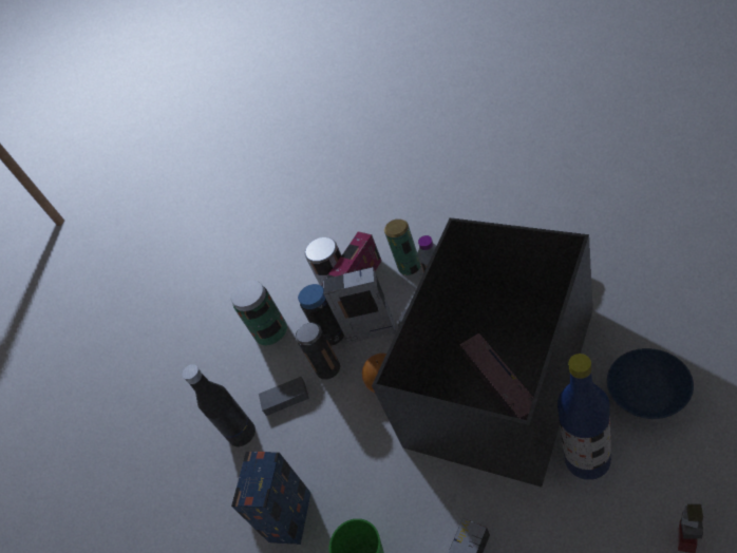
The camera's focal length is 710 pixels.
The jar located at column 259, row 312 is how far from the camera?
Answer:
1.47m
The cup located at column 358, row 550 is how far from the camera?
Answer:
1.20m
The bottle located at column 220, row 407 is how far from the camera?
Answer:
1.30m
